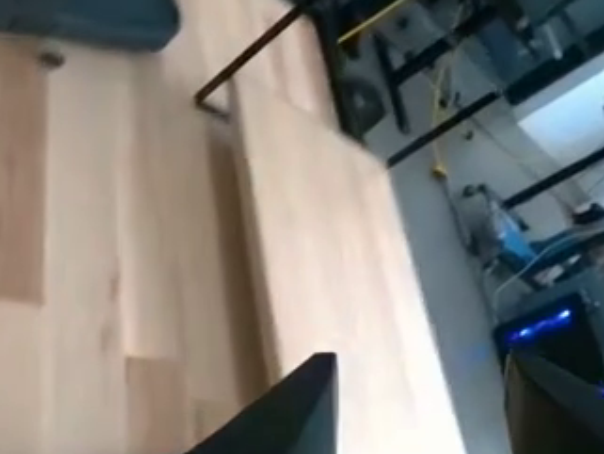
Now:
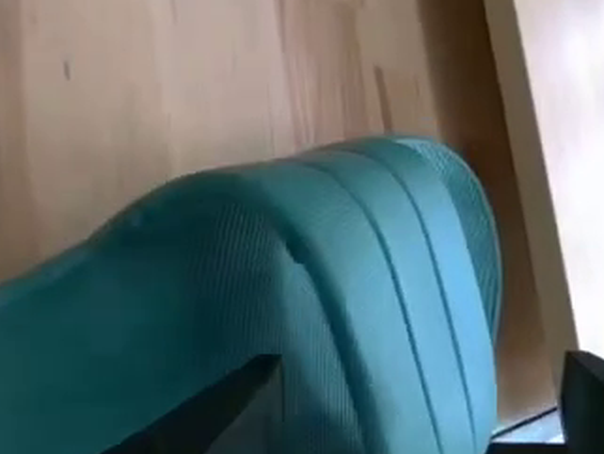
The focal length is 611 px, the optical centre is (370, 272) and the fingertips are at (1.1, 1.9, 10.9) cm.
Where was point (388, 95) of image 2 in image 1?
[203, 419]
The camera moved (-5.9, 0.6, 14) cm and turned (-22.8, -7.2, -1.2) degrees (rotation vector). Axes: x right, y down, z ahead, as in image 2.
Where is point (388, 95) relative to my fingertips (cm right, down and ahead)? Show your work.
Same point in image 1: (203, 419)
Lens distortion: small
Corrected for the turn = (203, 419) rotated by (22.8, 7.2, 1.2) degrees = (285, 169)
Parallax in x = 285 − 388 = -103 px
Pixels from centre = 285 − 370 = -85 px
Depth = (focal length × move right − pixels from centre × move ahead) / parallax = (611 × (-5.9) − (-85) × 14) / (-103) = (-3604.9 − (-1190)) / (-103) = -2414.9 / (-103) = 23.4 cm
Right of the camera = (x − centre x) × depth / focal length = (388 − 370) × 23.4 / 611 = 0.7 cm
Down from the camera = (y − centre y) × depth / focal length = (95 − 272) × 23.4 / 611 = -6.8 cm
From the fingertips = (right, down, depth) − fingertips = (0.7, -6.8, 23.4) − (1.1, 1.9, 10.9) = (-0.4, -8.7, 12.5) cm
Between the fingers? no
